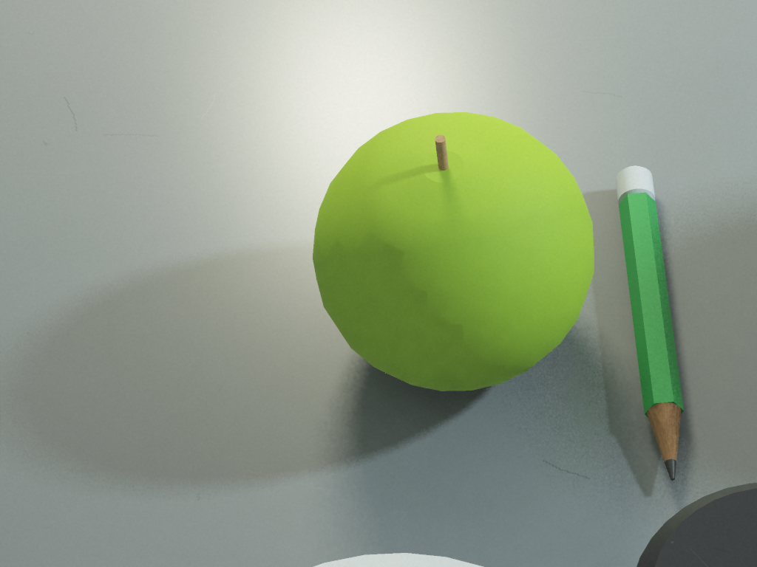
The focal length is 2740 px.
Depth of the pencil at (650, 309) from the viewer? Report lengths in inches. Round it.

27

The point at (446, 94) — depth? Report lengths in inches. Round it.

30

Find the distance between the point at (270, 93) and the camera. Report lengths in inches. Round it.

30

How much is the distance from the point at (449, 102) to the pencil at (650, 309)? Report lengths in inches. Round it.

4

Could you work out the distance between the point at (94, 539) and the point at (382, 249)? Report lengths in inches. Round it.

4

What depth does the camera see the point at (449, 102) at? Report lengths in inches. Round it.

30

